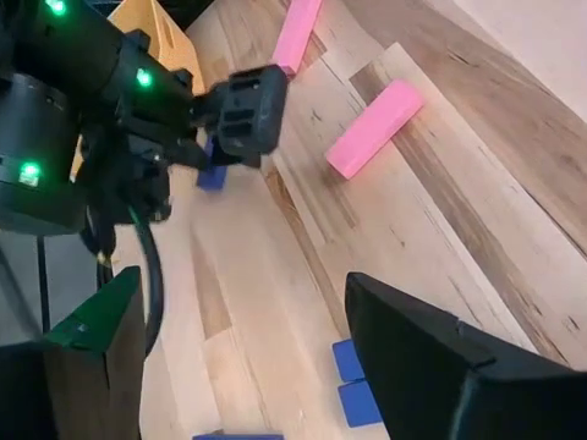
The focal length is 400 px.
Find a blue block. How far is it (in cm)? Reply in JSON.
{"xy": [349, 367], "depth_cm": 25.3}
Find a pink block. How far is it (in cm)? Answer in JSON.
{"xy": [395, 105], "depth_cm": 27.9}
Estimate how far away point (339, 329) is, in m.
0.277
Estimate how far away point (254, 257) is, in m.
0.337
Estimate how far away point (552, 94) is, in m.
0.235
